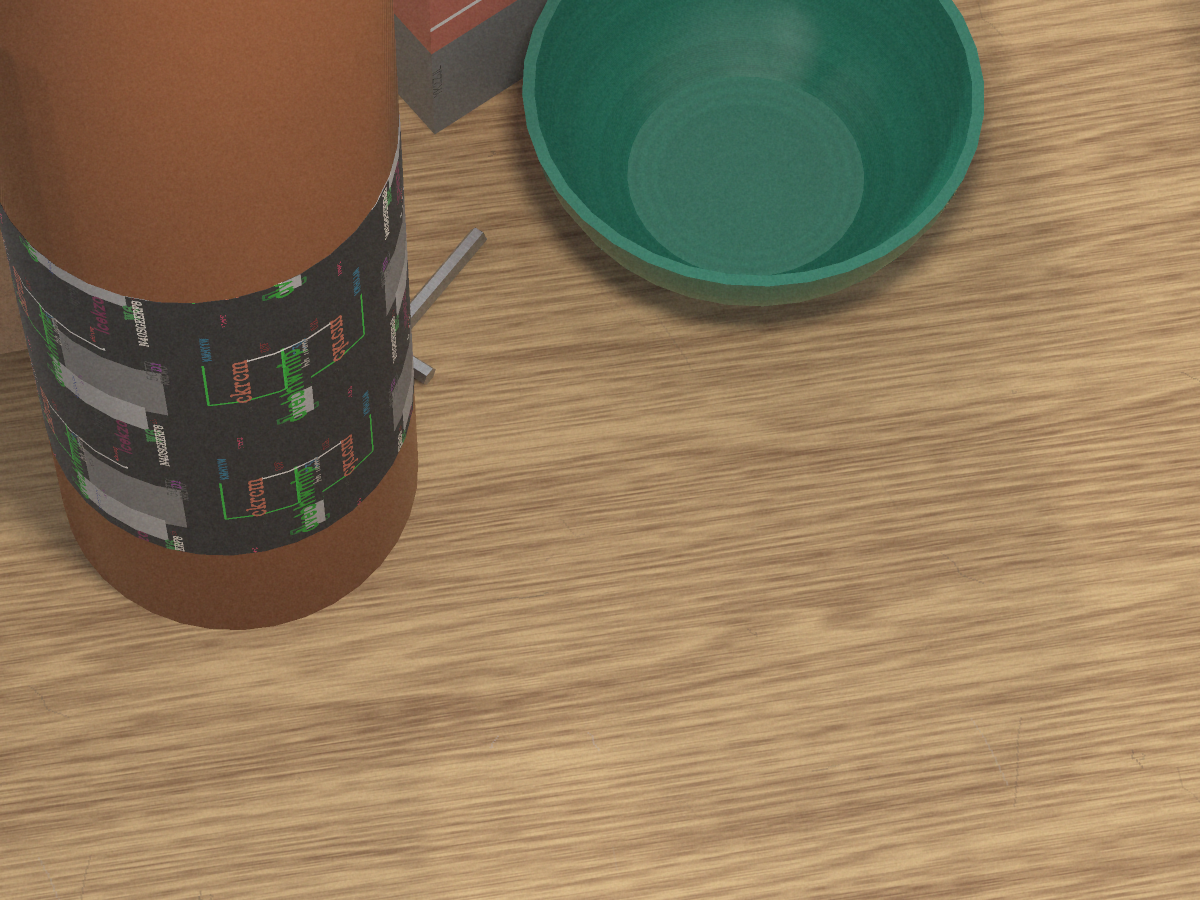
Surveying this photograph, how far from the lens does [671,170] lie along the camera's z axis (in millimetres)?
1006

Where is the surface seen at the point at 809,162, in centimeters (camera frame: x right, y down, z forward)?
(5.4, -7.4, 100.8)

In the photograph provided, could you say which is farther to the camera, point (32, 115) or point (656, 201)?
point (656, 201)

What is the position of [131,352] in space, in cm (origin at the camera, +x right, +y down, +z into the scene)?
(-9.9, -2.1, 83.1)

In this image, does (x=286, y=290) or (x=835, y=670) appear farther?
(x=835, y=670)

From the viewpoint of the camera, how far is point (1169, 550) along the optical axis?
0.961 meters

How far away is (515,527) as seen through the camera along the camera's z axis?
961mm

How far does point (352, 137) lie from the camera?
2.592ft

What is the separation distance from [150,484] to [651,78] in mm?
201

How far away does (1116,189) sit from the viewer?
101.0 cm

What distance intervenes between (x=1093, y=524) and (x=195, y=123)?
301mm

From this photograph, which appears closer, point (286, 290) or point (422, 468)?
point (286, 290)

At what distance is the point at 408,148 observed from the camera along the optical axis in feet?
3.323

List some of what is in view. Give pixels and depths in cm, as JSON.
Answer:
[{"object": "bowl", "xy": [753, 135], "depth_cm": 101.2}]

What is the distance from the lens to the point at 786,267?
3.254ft

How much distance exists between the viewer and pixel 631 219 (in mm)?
995

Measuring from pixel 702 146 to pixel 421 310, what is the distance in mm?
87

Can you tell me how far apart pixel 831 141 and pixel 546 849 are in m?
0.208
